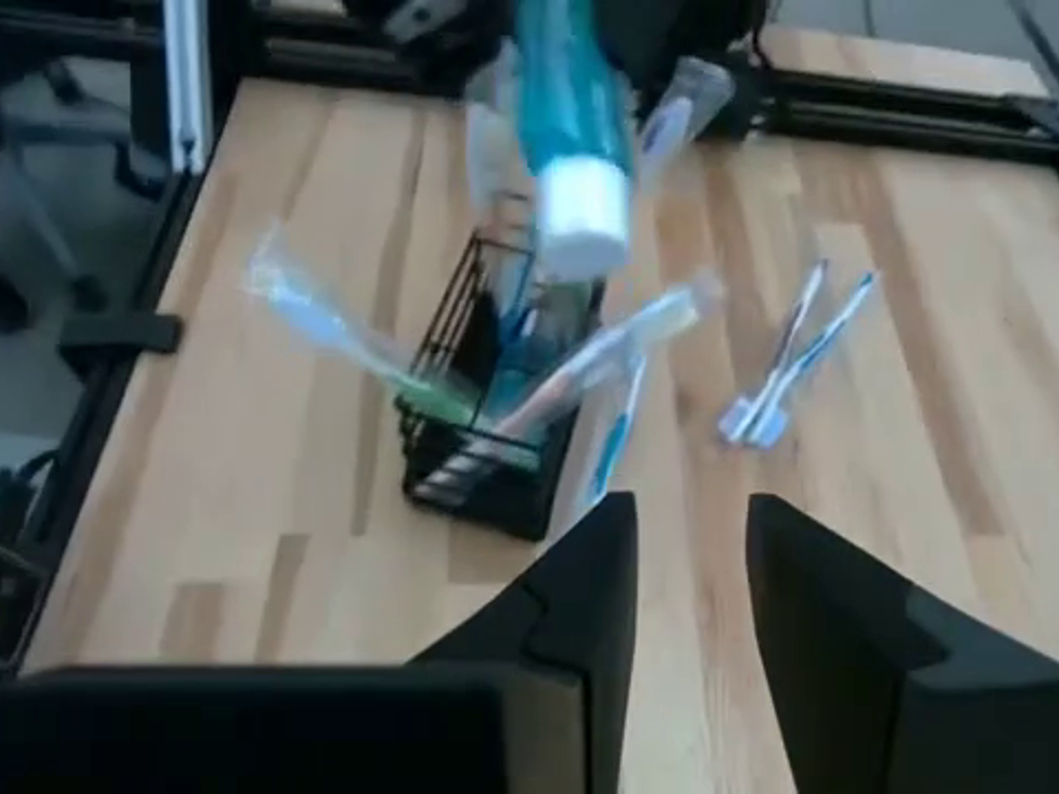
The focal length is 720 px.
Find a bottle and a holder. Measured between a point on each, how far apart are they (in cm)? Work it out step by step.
Bottle: at (572, 111), depth ≈ 16.7 cm
Holder: at (499, 497), depth ≈ 38.0 cm
Gap across the image ≈ 13.1 cm
Depth gap = 38.0 - 16.7 = 21.3 cm
Distance = sqrt(gap across the image^2 + depth gap^2) = sqrt(13.1^2 + 21.3^2) = 25.0 cm
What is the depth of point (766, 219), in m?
0.57
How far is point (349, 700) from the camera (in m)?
0.04
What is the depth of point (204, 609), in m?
0.35
